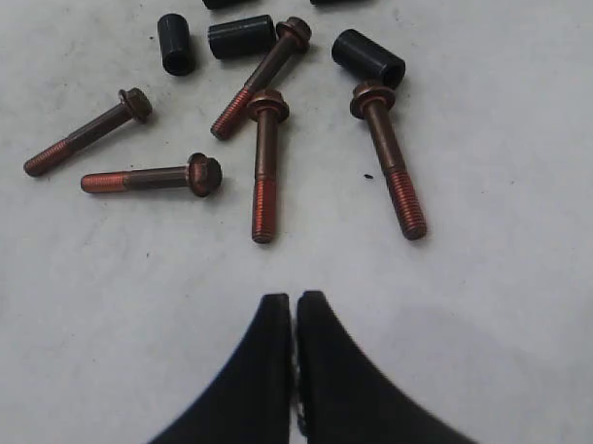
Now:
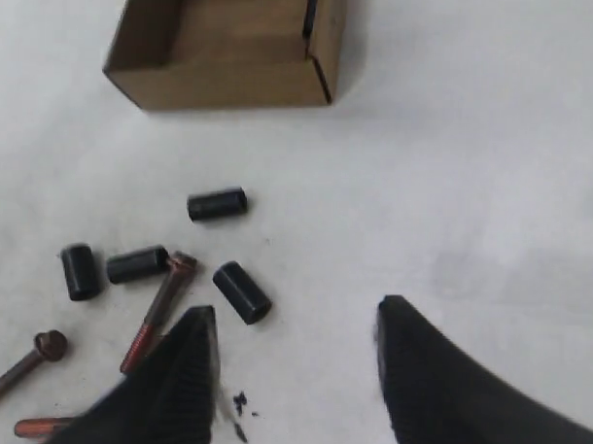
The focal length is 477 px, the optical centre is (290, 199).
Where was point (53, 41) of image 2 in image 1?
out of view
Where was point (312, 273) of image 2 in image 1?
[452, 49]
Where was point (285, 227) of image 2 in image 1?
[420, 9]
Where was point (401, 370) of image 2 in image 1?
on the gripper
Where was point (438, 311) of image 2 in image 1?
out of view
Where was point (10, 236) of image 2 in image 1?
[100, 23]
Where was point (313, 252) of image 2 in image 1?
[455, 30]
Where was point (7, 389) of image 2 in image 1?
[79, 147]
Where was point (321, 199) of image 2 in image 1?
out of view
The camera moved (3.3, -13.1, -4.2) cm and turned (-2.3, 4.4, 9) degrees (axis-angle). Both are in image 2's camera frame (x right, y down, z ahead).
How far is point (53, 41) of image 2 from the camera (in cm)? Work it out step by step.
In image 1: out of view, so can't triangulate
Depth by eye ≈ 42.5 cm
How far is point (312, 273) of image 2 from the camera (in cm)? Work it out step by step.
In image 1: (452, 49)
Lens distortion: small
Corrected for the turn = (452, 49) rotated by (2.3, -4.4, -9) degrees = (388, 10)
Disparity in y = 10 − 273 = -263 px
Pixels from centre = 10 − 199 = -189 px
Depth = (focal length × move down − pixels from centre × move ahead) ÷ disparity = (477 × (-13.1) − (-189) × (-4.2)) ÷ (-263) = (-6248.7 − 793.8) ÷ (-263) = -7042.5 ÷ (-263) = 26.8 cm
